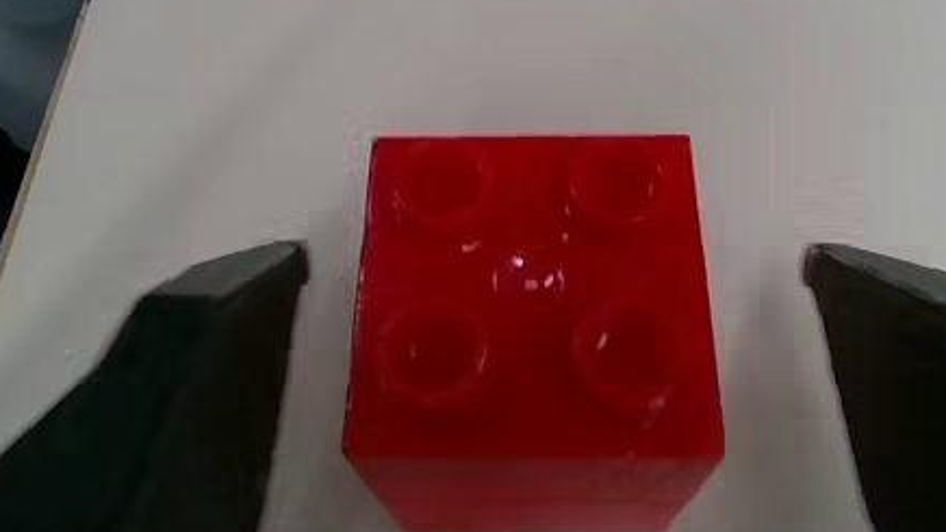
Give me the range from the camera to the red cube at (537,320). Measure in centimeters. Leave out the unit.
7.8
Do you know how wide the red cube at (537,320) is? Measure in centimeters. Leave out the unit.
3.2
